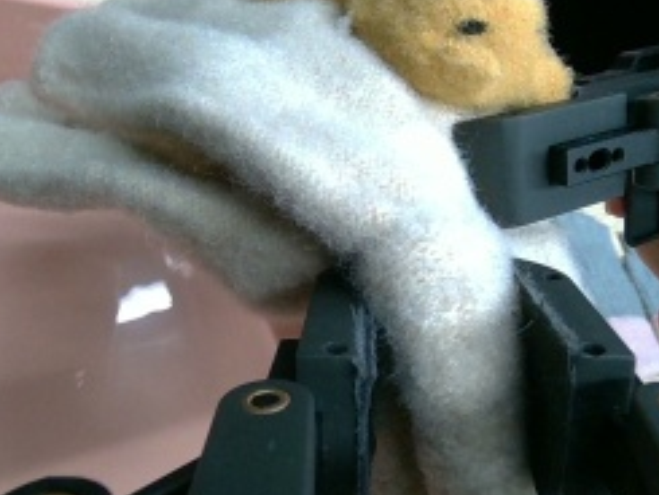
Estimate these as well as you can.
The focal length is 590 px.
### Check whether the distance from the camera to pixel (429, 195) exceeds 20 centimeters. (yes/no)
no

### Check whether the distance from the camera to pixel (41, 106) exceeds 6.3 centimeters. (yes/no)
yes

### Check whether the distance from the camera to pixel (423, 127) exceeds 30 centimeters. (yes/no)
no

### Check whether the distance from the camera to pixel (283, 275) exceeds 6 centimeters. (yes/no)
yes

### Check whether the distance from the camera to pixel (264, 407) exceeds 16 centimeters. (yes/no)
no

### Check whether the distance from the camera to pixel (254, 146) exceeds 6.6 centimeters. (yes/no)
yes

